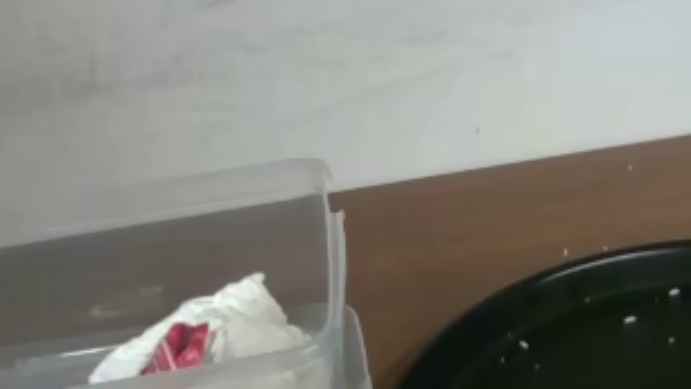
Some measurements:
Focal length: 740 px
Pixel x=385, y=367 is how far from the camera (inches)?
16 inches

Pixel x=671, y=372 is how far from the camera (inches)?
14 inches

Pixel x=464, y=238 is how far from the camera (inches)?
21 inches

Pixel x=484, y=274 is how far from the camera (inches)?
19 inches

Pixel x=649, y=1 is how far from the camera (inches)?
23 inches

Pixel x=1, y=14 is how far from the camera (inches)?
23 inches

